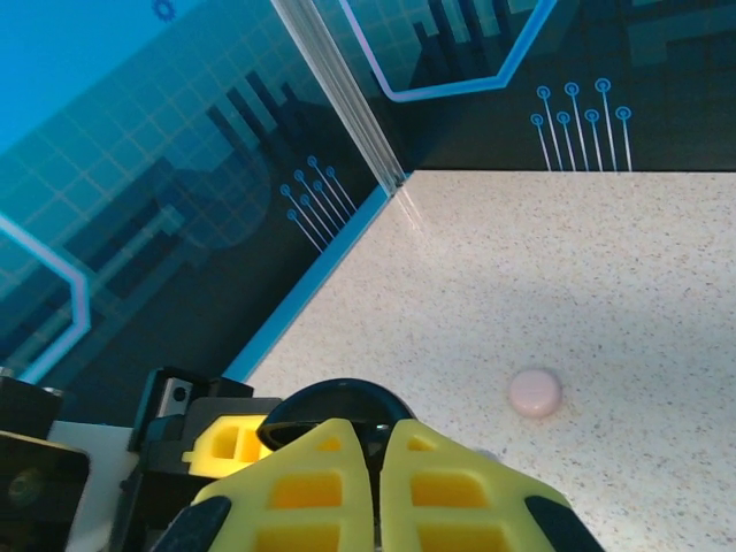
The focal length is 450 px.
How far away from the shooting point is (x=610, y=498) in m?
0.361

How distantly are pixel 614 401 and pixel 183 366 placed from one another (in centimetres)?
58.4

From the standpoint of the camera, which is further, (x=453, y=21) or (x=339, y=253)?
(x=339, y=253)

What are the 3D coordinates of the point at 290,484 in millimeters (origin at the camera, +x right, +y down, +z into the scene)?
(-12, 32, 70)

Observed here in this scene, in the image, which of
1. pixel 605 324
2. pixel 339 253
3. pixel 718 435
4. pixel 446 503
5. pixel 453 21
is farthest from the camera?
pixel 339 253

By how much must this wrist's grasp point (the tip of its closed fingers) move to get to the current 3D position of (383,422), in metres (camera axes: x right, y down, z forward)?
(0.002, -0.001, 0.012)

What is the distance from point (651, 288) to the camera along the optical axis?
1.525 feet

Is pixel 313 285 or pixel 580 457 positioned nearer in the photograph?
pixel 580 457

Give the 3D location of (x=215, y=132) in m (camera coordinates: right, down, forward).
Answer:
(-0.227, -0.218, 0.661)

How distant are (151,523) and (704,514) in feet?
1.234

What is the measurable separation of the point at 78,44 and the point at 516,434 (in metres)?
0.660

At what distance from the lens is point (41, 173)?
0.530 meters

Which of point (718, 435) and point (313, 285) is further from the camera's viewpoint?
point (313, 285)

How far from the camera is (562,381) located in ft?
1.461

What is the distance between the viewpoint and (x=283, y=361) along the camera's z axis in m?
0.669

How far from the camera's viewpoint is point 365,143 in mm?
834

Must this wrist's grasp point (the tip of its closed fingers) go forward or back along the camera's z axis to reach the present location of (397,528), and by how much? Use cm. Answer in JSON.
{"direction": "back", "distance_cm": 3.7}

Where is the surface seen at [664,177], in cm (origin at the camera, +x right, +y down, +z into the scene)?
(36.6, -12.8, 55.3)

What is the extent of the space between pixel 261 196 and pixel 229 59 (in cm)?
20.4

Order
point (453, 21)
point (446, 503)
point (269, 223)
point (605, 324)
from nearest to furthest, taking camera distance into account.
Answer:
point (446, 503) < point (605, 324) < point (453, 21) < point (269, 223)

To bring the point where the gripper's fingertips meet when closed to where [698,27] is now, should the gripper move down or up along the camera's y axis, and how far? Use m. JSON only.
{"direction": "up", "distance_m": 0.281}

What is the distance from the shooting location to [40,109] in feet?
1.702

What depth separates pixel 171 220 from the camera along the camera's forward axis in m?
0.642

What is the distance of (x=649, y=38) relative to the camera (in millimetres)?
464

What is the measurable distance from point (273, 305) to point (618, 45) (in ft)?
1.993

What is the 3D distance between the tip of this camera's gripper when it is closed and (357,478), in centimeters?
2.6

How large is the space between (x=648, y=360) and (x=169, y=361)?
617 mm
